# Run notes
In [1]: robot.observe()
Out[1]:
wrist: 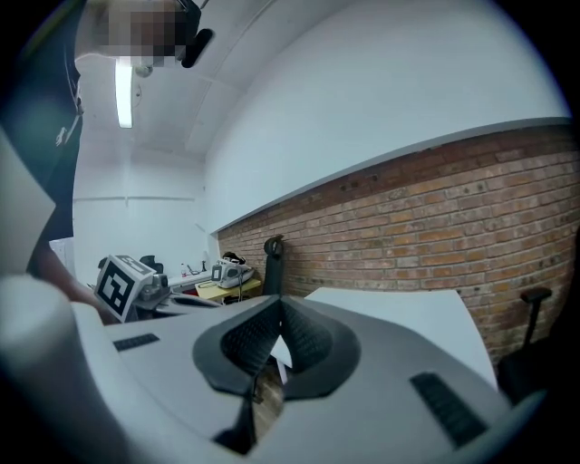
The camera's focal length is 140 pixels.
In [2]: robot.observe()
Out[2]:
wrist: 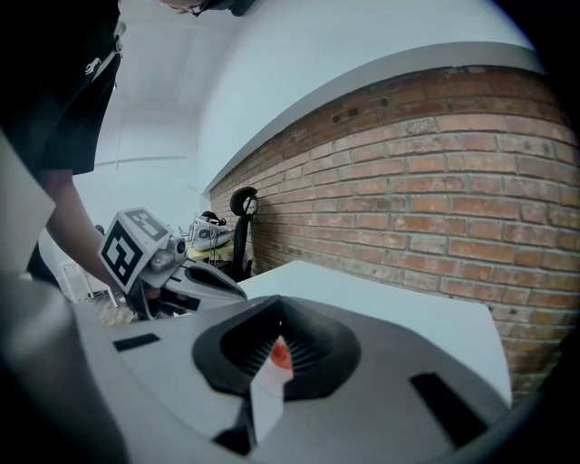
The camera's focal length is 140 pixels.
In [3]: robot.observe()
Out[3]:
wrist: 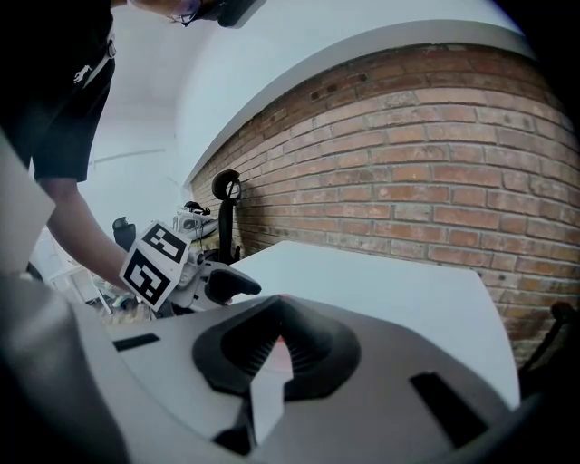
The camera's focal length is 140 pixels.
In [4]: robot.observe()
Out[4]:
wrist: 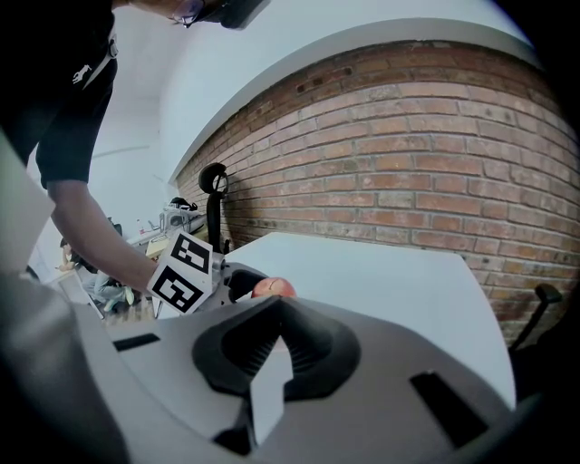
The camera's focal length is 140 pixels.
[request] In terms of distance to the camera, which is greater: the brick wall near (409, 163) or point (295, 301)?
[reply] the brick wall near (409, 163)
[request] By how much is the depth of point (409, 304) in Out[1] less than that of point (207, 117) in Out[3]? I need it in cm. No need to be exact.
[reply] 27 centimeters
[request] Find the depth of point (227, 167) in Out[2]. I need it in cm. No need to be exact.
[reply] 100 centimeters
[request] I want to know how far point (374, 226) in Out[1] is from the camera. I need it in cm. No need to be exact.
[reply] 66 centimeters
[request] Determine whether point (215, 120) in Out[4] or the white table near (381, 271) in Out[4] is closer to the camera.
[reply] the white table near (381, 271) in Out[4]
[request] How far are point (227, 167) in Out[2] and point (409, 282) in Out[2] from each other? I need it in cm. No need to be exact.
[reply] 130 centimeters
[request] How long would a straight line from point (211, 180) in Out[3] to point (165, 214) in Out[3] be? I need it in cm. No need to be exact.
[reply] 119 centimeters
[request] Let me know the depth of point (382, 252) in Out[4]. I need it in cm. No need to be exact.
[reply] 38 centimeters
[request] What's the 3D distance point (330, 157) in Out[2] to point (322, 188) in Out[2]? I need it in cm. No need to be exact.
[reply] 13 centimeters
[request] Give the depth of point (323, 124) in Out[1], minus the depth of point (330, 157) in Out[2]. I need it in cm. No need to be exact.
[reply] 18 centimeters
